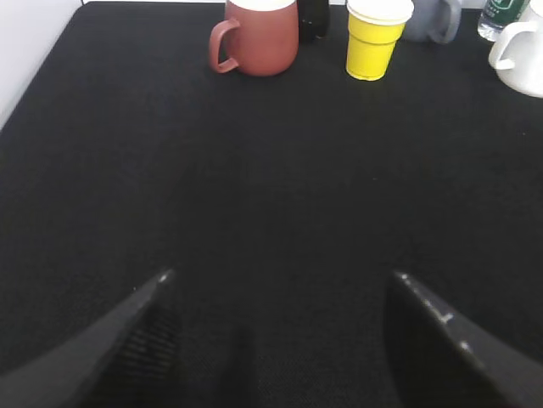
Operator: Is it the spot at pixel (x=433, y=261) or the spot at pixel (x=344, y=150) that's farther from the camera?
Robot: the spot at pixel (x=344, y=150)
Operator: For this photo, is the spot at pixel (x=524, y=371) or the spot at pixel (x=23, y=181) closer to the camera?
Robot: the spot at pixel (x=524, y=371)
Operator: Depth to the spot at pixel (x=452, y=157), please.
Robot: 40.8 cm
Operator: the spot at pixel (x=141, y=31) or the spot at pixel (x=520, y=52) nearer to camera
Robot: the spot at pixel (x=520, y=52)
Operator: How far do you reckon the spot at pixel (x=141, y=31) is from the spot at pixel (x=452, y=157)?
Robot: 41.3 cm
